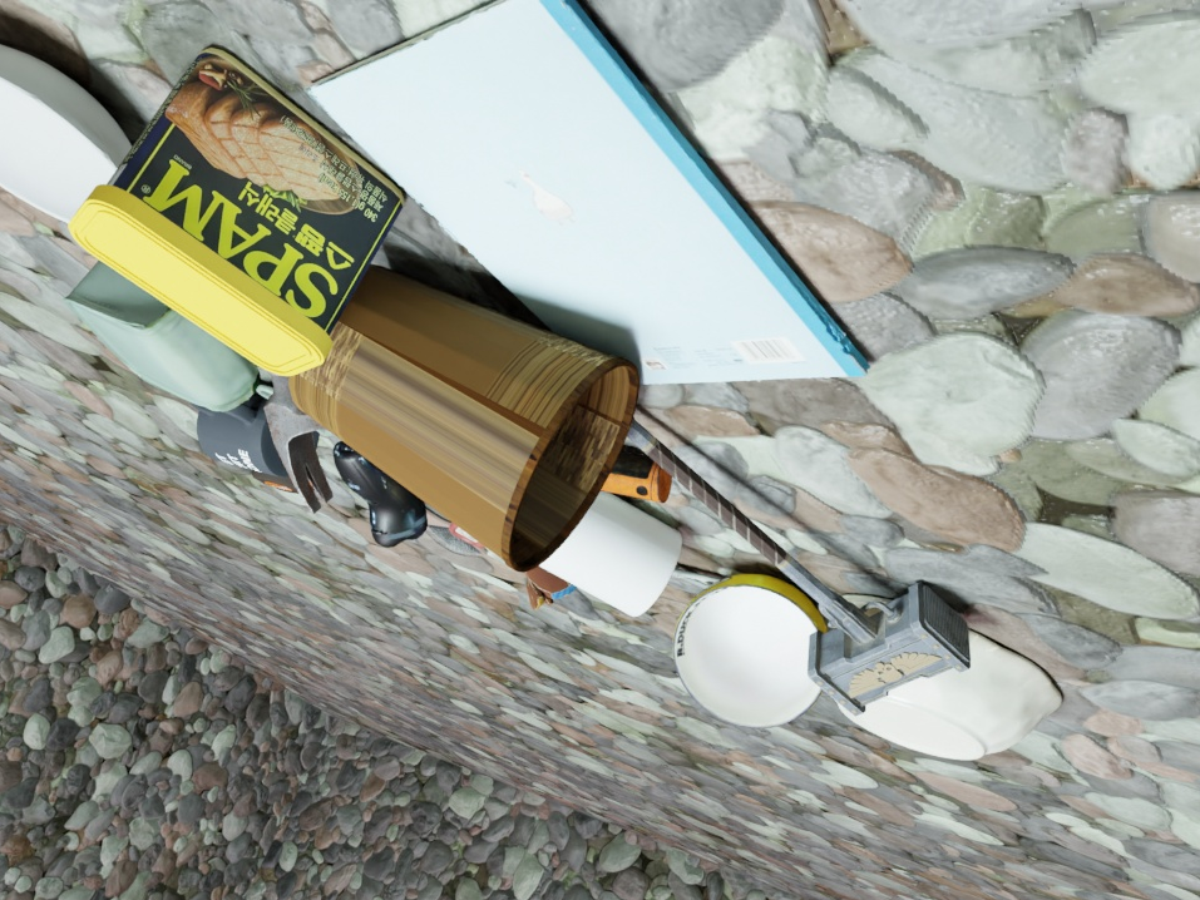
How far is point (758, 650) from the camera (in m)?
0.85
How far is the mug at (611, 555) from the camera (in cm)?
88.3
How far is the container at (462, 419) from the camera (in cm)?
66.6
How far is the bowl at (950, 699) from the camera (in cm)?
88.2
